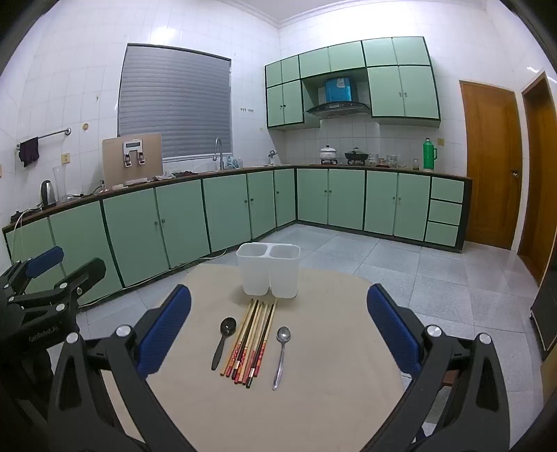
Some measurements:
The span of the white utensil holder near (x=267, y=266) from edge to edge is 0.139 metres.
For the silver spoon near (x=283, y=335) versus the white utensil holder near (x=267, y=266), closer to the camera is the silver spoon.
